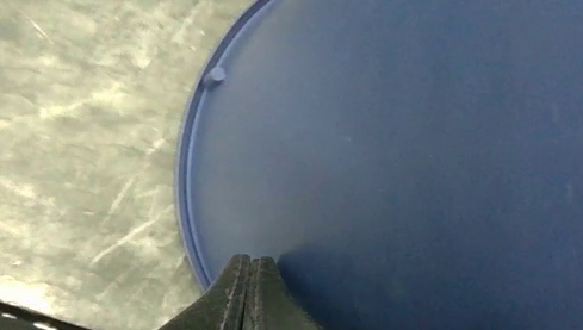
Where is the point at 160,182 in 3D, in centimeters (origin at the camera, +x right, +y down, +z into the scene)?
(-6.7, 0.9, 26.2)

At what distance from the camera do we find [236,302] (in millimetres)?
102

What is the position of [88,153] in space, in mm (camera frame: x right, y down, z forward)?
(-100, -6, 251)

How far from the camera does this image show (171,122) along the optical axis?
0.865 ft

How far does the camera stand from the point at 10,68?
241 millimetres

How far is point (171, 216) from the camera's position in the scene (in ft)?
0.864

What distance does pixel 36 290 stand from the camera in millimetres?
243

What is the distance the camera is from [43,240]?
0.801 feet

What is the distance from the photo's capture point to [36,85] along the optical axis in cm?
24.4

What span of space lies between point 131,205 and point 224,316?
0.582 ft

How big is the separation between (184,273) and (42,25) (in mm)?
139

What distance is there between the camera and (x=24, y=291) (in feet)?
0.790

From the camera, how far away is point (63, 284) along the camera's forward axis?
0.247 metres

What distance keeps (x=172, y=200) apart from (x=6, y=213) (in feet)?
0.256

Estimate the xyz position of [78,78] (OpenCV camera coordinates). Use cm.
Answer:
(-10.4, -4.2, 25.0)
